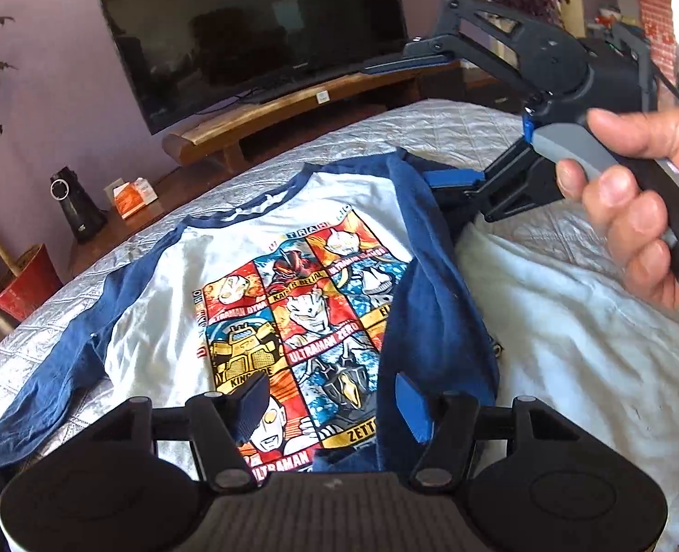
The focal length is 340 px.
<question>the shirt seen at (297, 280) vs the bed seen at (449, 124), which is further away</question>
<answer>The bed.</answer>
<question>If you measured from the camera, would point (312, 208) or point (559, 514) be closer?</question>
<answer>Point (559, 514).</answer>
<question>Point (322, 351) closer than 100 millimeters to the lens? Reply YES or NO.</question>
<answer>NO.</answer>
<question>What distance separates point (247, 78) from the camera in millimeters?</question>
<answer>Approx. 943 millimeters.</answer>
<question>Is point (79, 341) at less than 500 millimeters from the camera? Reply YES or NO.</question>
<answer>YES.</answer>
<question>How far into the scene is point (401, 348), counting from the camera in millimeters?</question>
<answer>Approx. 206 millimeters.</answer>
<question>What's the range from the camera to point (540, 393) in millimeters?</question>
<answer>Approx. 178 millimeters.</answer>
